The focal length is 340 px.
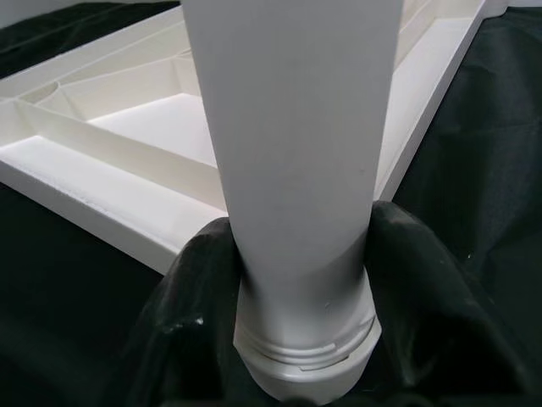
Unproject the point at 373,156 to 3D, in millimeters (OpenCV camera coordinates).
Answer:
(20, -9, 69)

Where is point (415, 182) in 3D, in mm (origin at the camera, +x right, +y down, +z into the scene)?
(78, -9, 186)

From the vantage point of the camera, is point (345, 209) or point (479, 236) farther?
point (479, 236)

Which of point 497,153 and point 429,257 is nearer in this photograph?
point 429,257

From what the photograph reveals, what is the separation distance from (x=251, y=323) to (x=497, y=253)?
4.52 inches

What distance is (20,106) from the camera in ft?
0.77

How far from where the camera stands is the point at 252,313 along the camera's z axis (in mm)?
91

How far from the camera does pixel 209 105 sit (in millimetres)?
68

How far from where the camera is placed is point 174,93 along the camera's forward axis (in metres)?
0.30

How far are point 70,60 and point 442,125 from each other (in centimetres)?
27.7

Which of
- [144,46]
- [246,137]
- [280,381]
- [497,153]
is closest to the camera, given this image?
[246,137]

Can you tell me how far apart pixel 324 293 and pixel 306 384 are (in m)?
0.03

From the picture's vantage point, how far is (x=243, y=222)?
2.98 inches

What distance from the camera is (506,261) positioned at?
14.2 cm

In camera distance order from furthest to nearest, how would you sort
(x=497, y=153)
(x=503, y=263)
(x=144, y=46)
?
(x=144, y=46) → (x=497, y=153) → (x=503, y=263)

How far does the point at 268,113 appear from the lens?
6.2 centimetres

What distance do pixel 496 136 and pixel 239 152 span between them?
21.0 centimetres

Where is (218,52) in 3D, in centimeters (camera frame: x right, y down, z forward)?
(-0.9, -2.6, 6.1)

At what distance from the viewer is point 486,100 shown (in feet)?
0.82

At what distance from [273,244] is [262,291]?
1.6cm

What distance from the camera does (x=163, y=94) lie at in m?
0.29

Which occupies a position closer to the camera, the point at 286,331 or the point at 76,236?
the point at 286,331

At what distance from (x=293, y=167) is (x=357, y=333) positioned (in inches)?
2.11
